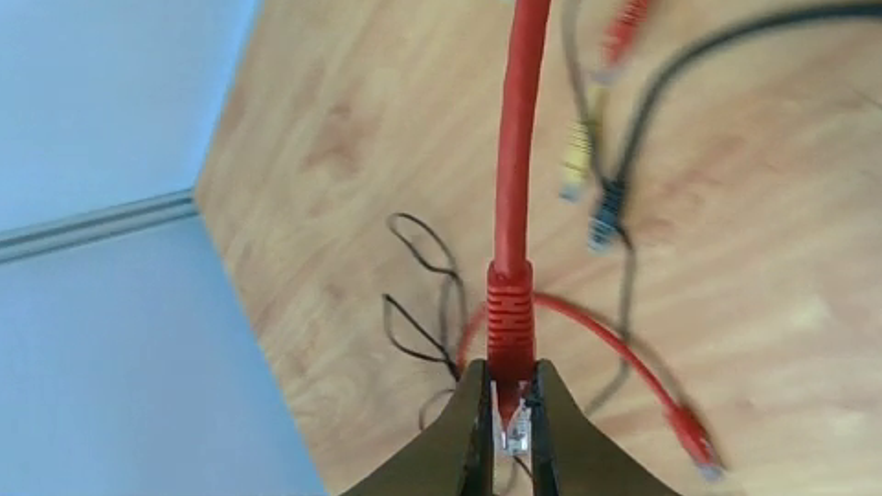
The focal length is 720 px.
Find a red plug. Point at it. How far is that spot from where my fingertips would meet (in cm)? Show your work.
Where the fingertips would meet: at (516, 381), depth ≈ 14.9 cm
Red plug: at (689, 432), depth ≈ 37.9 cm
Forward = object depth − fingertip depth = 37.9 − 14.9 = 23.0 cm
Right of the fingertips ≈ 9.1 cm
Down from the fingertips ≈ 5.9 cm
Straight-line distance = √(forward² + right² + down²) = √(23.0² + 9.1² + 5.9²) = 25.4 cm
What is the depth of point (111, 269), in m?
0.913
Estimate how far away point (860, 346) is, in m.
0.299
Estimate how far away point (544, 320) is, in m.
0.455
